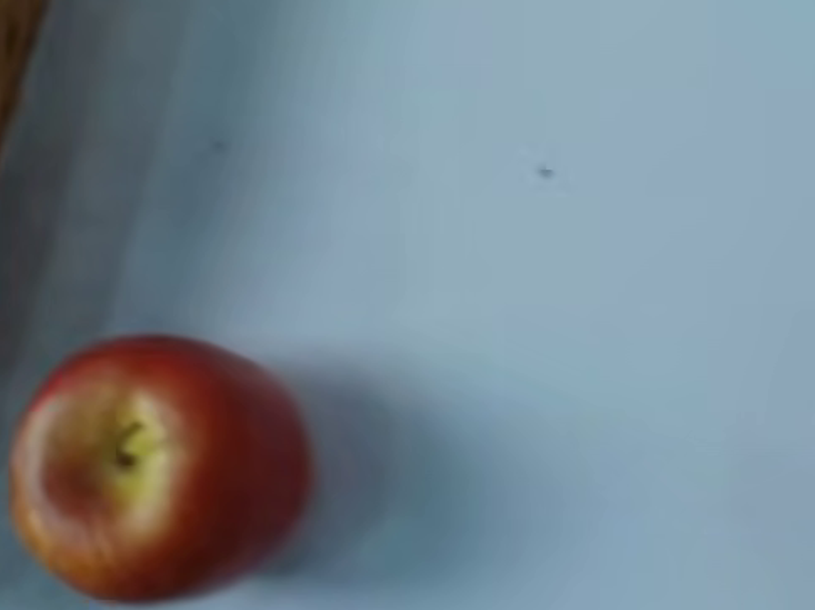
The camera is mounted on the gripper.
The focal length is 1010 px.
A grasp on the red apple at column 157, row 468 requires a jaw opening of about 8.4 centimeters.
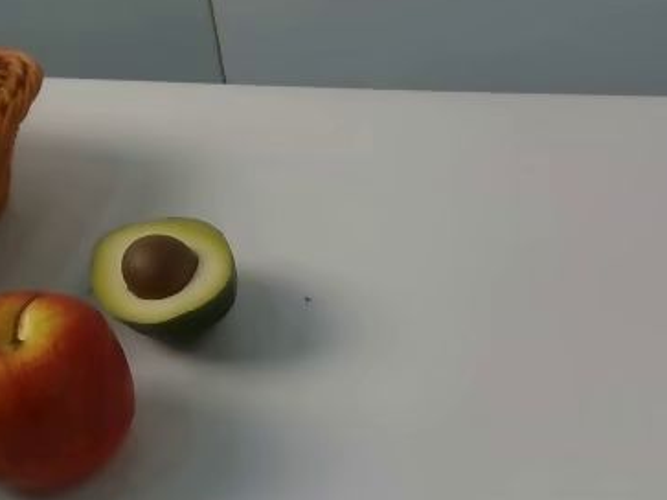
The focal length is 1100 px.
A grasp on the halved avocado at column 164, row 274 requires a jaw opening of about 6.9 centimeters.
